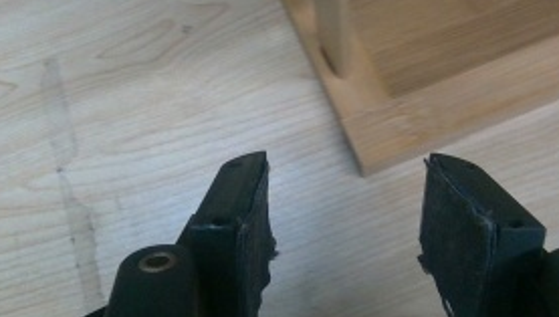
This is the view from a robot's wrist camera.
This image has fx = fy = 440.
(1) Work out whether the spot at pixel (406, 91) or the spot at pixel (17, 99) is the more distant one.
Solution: The spot at pixel (17, 99).
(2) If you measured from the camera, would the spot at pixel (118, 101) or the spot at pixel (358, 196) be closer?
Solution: The spot at pixel (358, 196).
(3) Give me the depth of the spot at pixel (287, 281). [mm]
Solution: Around 146 mm.
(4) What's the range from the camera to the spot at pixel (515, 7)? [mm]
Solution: Around 169 mm.
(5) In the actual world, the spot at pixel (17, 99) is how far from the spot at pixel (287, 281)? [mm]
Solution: Around 144 mm.
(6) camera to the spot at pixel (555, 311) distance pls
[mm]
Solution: Around 61 mm.
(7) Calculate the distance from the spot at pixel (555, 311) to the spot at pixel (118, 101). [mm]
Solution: Around 174 mm.
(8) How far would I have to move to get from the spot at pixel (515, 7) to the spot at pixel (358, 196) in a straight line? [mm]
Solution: Around 99 mm.
